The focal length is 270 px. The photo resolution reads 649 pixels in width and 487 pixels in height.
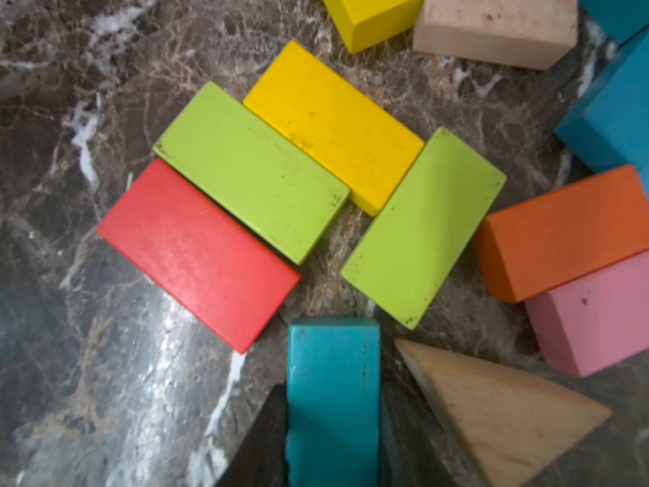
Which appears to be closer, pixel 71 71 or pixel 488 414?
pixel 488 414

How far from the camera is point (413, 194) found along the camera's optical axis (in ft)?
0.300

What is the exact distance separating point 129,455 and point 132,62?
0.445ft

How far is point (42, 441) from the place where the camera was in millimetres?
98

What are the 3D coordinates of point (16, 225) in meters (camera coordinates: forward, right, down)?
(0.104, -0.112, -0.006)

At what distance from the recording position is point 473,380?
7.3 centimetres

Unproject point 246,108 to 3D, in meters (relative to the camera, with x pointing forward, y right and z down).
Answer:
(0.094, -0.027, -0.043)

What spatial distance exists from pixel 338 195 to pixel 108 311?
3.60 inches

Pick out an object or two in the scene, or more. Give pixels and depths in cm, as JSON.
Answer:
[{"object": "wood wedge", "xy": [494, 414], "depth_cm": 7.3}, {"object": "orange brick", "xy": [566, 231], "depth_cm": 9.2}, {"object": "pink brick", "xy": [625, 302], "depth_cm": 9.0}, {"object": "red brick", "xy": [200, 257], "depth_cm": 8.9}, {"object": "teal brick", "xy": [333, 370], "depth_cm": 8.4}, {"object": "green brick", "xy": [251, 173], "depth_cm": 9.1}]

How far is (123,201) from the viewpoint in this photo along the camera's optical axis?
0.295 ft

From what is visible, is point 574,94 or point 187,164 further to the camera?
point 574,94

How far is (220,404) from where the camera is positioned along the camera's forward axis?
0.326 ft

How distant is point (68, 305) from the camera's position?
10.2 centimetres

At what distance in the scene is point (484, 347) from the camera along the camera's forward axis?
10.3 cm

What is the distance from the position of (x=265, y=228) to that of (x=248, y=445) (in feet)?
0.181

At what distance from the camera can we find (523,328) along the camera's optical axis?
0.104 meters

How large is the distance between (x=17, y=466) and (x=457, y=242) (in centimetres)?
16.5
